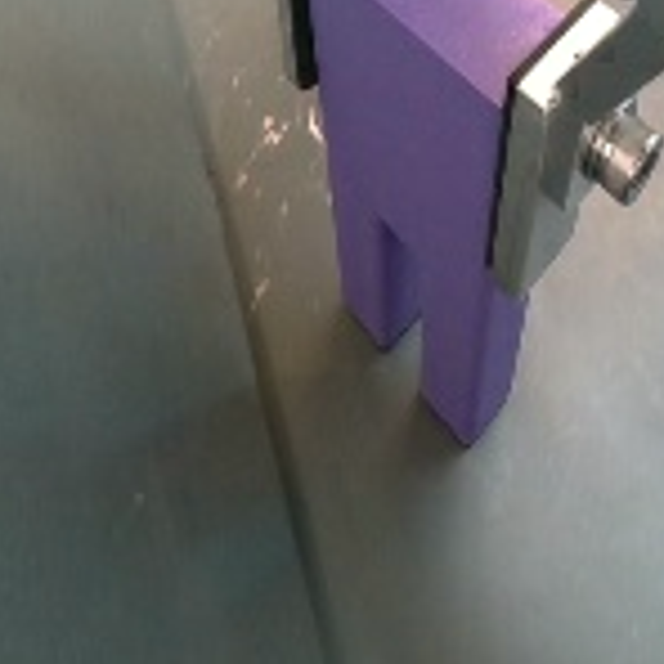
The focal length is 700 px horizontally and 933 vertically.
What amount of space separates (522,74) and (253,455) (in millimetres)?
105

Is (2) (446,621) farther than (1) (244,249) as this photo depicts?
No

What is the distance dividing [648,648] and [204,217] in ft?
0.50

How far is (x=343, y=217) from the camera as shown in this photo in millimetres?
185

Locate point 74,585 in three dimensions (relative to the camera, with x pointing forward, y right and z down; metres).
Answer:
(0.138, -0.048, 0.036)

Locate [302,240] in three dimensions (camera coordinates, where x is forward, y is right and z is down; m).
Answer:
(0.227, -0.009, -0.023)

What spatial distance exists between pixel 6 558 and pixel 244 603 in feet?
0.17

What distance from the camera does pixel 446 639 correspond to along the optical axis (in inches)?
7.05

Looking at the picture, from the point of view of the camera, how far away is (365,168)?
160 mm

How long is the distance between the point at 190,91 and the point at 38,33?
62mm

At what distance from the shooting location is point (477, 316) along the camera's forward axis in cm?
15.4

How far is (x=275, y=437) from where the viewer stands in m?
0.20

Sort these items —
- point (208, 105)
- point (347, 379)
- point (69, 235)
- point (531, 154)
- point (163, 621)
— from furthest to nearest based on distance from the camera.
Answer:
1. point (208, 105)
2. point (347, 379)
3. point (69, 235)
4. point (163, 621)
5. point (531, 154)

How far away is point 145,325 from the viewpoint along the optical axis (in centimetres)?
18.0

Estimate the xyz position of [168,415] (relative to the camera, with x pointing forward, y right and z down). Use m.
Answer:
(0.172, -0.039, 0.015)

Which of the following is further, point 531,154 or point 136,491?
point 136,491

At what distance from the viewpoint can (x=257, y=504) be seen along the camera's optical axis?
17.7cm

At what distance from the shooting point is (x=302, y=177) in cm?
23.7

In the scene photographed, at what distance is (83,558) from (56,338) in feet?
0.13

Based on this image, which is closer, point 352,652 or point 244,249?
point 352,652

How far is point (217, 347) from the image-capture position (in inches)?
7.60

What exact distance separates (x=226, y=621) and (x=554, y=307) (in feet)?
0.39

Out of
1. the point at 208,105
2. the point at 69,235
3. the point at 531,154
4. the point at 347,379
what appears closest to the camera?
the point at 531,154
